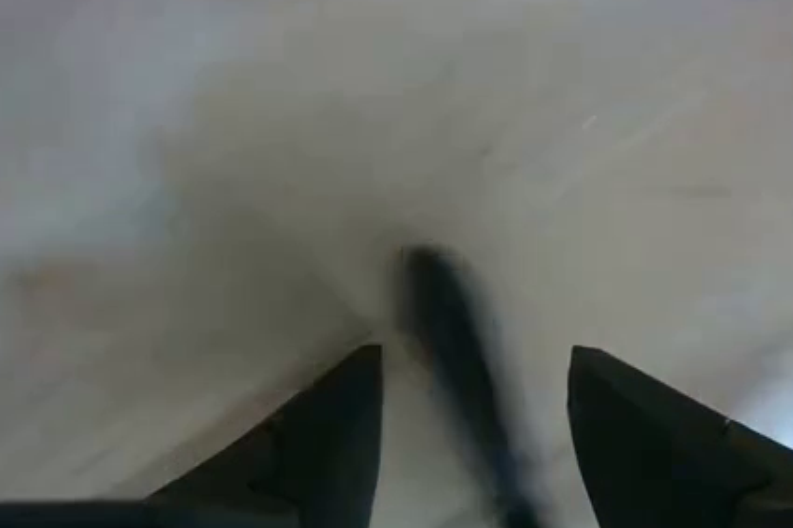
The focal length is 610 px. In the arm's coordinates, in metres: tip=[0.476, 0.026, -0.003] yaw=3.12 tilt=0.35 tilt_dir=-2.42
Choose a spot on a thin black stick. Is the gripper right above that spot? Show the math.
Thin black stick: pixel (461, 381)
Spot straight below the gripper: (478, 369)
Offset right in the image ≈ -0.003 m
Offset up in the image ≈ -0.002 m
Image right, in the arm's axes = (cos(yaw), sin(yaw)) = (cos(3.12), sin(3.12)) = (-1.000, 0.022)
Image up, in the arm's axes = (-sin(yaw), cos(yaw)) = (-0.022, -1.000)
Move = offset right × image right + offset up × image up = -0.003 × (-1.000, 0.022) + (-0.002) × (-0.022, -1.000) = (0.003, 0.002) m
Target = tip + move = (0.476, 0.026) + (0.003, 0.002) = (0.479, 0.028) m
Distance to move = √(0.003² + 0.002²) = 0.004 m
Lined up (within 0.02 m)? 0.004 < 0.02, so yes
